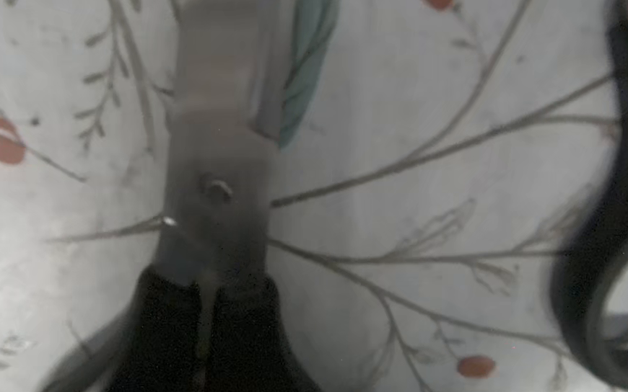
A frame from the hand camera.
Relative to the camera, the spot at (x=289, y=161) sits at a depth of 3.2 in.
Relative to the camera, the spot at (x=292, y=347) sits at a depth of 3.8 in.
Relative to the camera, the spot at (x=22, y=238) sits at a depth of 3.0 in.
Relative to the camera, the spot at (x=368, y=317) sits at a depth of 3.8 in.
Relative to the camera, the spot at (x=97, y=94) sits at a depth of 2.8 in.
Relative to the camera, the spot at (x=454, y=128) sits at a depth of 3.3 in.
